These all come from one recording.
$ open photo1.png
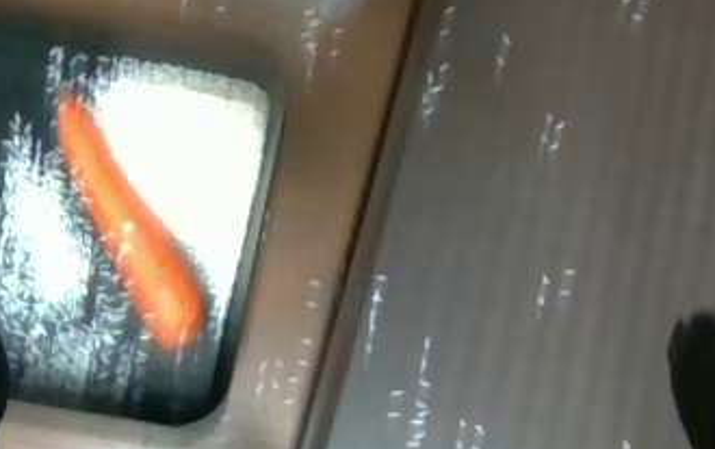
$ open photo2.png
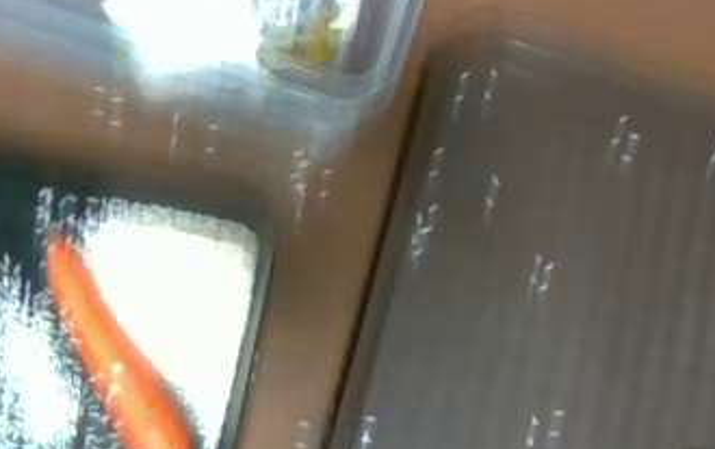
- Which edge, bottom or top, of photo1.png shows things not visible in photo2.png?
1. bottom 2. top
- 1. bottom
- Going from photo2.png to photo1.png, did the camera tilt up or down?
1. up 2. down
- 2. down
